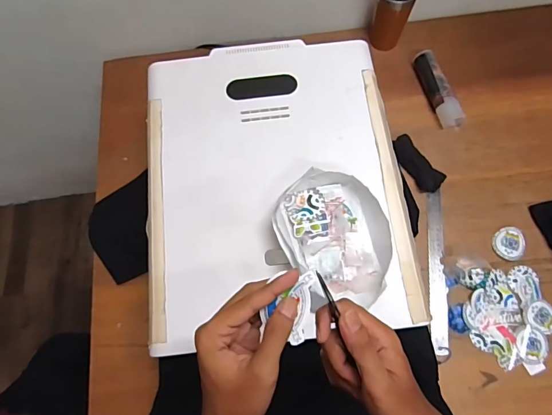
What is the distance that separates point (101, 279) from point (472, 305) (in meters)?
0.684

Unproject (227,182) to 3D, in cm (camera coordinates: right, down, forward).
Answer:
(-7.8, -4.0, 64.1)

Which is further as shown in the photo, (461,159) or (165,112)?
(461,159)

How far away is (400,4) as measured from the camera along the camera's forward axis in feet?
2.665

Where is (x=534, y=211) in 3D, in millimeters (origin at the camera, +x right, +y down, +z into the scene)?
(501, 8, 770)

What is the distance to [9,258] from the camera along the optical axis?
1.617 m

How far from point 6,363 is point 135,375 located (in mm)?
1136

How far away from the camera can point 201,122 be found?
0.677 m

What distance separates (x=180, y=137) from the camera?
0.668 meters

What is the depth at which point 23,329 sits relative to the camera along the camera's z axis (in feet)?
5.052

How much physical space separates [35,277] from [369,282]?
4.962 ft

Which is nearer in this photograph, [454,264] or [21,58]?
[454,264]

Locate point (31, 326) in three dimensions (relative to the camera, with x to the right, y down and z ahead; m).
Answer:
(-0.952, 0.462, 1.545)

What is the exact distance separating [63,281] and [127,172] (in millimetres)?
995

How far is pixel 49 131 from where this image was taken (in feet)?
5.676

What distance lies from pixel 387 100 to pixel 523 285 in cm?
44.5

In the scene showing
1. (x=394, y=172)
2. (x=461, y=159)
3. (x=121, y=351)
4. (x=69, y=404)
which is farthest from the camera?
(x=69, y=404)

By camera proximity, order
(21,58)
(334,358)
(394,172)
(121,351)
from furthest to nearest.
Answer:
(21,58) → (121,351) → (394,172) → (334,358)

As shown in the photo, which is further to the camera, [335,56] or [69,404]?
[69,404]

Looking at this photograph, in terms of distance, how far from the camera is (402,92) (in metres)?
0.859

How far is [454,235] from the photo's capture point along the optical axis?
77.2 centimetres

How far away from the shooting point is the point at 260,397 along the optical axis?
31.3 cm

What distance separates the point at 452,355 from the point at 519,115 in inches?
20.32
